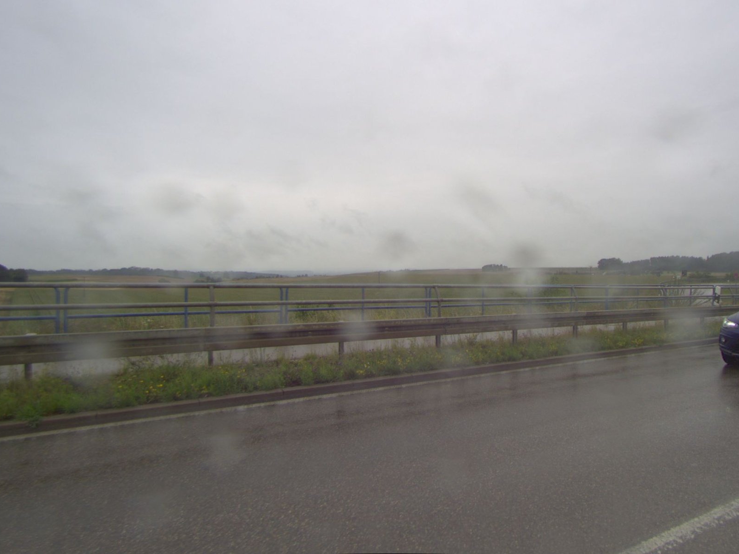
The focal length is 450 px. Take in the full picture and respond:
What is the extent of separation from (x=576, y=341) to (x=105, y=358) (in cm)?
859

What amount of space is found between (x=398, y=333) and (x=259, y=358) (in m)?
2.25

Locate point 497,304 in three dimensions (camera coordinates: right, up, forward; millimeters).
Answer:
(4266, -859, 14902)

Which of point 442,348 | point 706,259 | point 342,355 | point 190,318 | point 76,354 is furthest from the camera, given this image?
point 706,259

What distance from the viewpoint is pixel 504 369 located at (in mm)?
7970

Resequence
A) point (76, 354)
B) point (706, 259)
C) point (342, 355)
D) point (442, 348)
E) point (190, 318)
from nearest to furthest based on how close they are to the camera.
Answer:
point (76, 354) → point (342, 355) → point (442, 348) → point (190, 318) → point (706, 259)

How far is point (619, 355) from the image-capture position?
9.39m

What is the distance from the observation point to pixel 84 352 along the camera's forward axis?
5.44 metres

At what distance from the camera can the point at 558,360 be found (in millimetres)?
8561

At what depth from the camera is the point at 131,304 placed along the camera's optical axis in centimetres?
597

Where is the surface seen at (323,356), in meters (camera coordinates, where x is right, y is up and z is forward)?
(-0.73, -1.22, 7.36)

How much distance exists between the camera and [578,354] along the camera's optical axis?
9.02m

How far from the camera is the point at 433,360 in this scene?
751cm

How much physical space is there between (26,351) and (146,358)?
1.28 m

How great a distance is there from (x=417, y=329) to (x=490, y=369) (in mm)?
1433

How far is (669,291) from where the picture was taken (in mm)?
18793

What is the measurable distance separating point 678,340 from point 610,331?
168cm

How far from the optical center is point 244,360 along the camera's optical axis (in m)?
7.17

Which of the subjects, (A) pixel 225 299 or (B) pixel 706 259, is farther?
(B) pixel 706 259

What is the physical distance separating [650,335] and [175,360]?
10.4m

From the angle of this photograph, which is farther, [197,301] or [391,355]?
[391,355]

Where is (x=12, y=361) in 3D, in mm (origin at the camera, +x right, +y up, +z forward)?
(-3917, -892, 5241)
